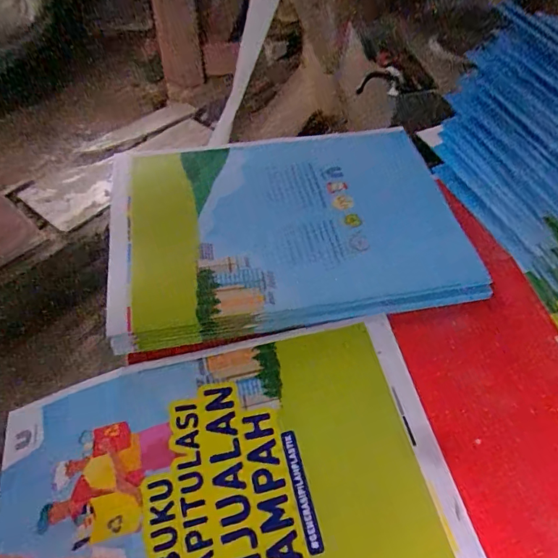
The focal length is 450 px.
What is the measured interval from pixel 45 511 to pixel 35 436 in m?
0.059

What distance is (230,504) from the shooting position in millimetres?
303

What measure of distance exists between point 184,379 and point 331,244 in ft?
0.577

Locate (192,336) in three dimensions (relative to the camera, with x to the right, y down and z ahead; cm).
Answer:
(-6.9, 4.7, 36.3)

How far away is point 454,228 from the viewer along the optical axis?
424 millimetres

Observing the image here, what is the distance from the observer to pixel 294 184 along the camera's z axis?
439 millimetres

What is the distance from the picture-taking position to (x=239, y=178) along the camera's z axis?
1.458ft

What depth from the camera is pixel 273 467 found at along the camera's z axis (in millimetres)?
317

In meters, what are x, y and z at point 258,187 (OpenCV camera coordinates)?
(-0.020, -0.090, 0.437)

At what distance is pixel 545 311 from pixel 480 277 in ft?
0.219

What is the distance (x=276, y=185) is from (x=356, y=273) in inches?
4.63

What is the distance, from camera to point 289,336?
370 millimetres

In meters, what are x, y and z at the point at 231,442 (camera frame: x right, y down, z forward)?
(-0.034, 0.118, 0.325)

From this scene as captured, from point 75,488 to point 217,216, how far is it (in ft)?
0.813

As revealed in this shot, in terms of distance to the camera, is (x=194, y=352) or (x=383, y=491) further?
(x=194, y=352)

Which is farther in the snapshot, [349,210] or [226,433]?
[349,210]

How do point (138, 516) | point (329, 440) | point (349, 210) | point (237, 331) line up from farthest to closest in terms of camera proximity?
point (349, 210) → point (237, 331) → point (329, 440) → point (138, 516)

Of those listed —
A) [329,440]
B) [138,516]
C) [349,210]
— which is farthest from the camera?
[349,210]

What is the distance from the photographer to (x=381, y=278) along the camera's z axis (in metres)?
0.400

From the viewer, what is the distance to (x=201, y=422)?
330 millimetres

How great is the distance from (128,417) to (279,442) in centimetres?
11.3

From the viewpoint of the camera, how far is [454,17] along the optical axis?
68.2 cm
